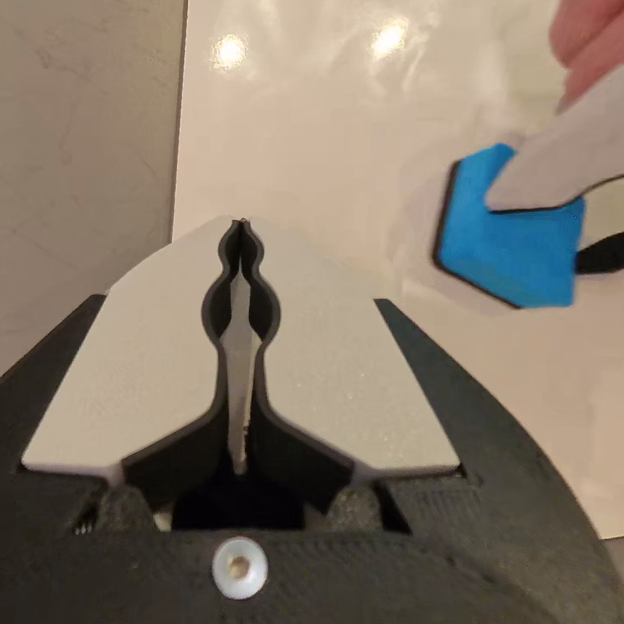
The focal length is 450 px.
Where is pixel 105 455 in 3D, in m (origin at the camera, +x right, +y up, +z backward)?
(-0.030, -0.020, -0.063)

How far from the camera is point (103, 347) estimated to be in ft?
0.256

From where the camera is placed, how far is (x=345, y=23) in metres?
0.171

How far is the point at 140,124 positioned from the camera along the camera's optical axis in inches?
5.10

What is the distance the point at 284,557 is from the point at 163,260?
0.070 metres

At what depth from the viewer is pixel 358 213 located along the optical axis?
0.549ft

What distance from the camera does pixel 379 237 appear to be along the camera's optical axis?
0.171m

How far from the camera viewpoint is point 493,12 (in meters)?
0.213

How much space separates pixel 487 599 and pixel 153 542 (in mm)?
36

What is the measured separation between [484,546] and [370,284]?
0.112 meters

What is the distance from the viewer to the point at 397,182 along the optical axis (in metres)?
0.177

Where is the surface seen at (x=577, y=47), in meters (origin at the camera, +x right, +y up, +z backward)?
(0.087, 0.090, -0.156)

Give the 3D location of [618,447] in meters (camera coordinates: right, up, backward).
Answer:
(0.126, -0.054, -0.223)

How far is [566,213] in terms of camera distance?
184 mm

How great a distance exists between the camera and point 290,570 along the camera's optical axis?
0.053 meters
